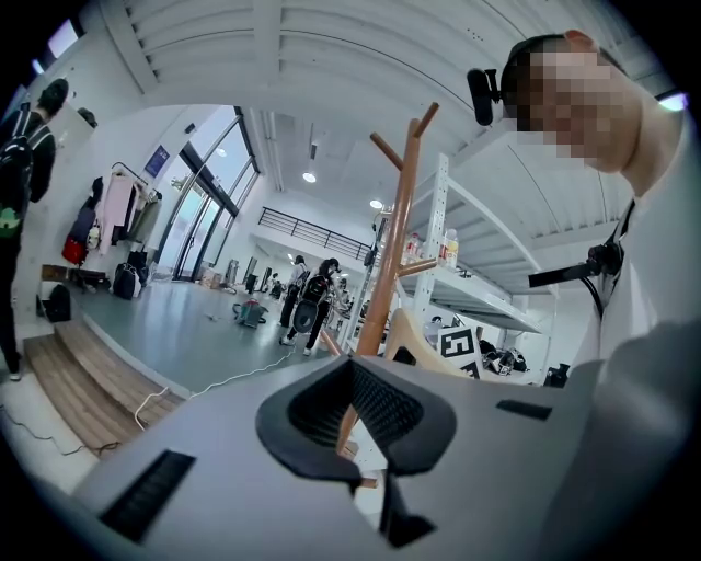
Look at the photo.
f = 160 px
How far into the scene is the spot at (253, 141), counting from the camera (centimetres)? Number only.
371
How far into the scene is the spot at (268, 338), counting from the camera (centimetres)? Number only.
264
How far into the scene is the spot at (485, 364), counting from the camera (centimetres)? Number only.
90
